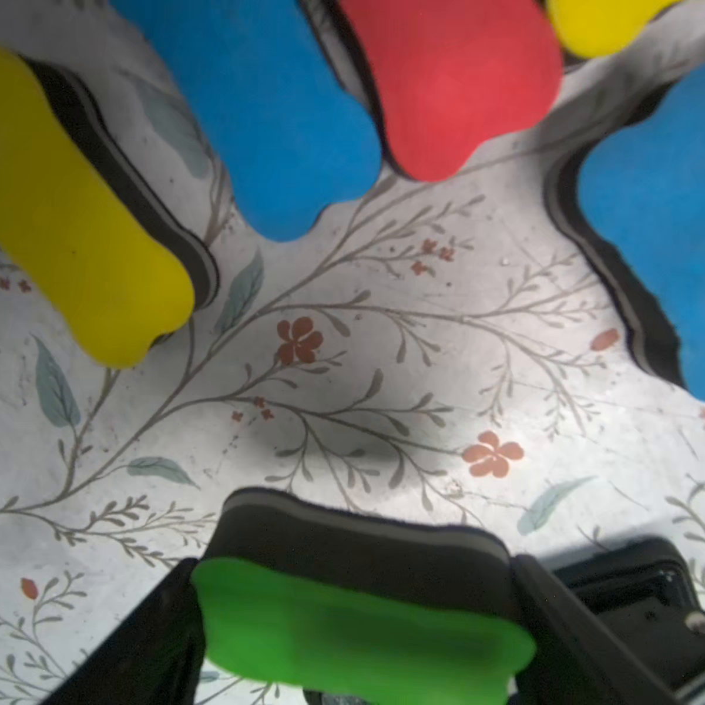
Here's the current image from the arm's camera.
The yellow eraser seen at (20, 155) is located 12.1 centimetres from the end effector's fingertips.
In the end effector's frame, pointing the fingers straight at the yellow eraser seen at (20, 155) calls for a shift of 7.7 centimetres left and 8.5 centimetres up.
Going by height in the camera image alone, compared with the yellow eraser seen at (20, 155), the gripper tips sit lower.
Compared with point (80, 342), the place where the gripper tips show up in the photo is lower.
